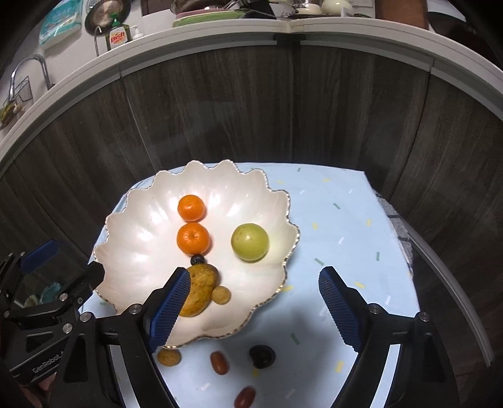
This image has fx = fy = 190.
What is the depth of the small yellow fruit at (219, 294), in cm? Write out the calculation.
Real size ~ 2.3 cm
Edges: (213, 289), (229, 301)
Apparent size = sqrt((229 - 213)**2 + (301 - 289)**2) = 20 px
Distance = focal length * real size / apparent size = 190 * 2.3 / 20 = 21.8 cm
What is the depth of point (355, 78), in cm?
28.6
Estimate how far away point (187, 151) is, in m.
0.48
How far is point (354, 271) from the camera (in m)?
0.24
